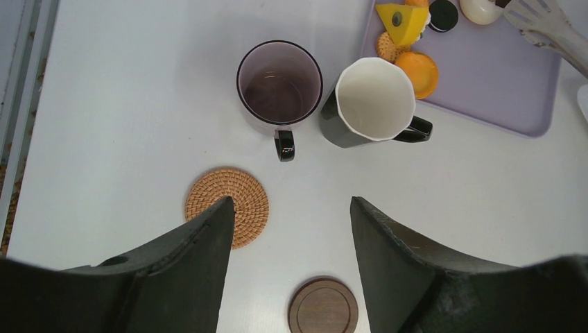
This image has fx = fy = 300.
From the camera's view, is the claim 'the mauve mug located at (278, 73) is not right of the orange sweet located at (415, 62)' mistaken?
No
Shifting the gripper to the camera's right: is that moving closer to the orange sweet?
Yes
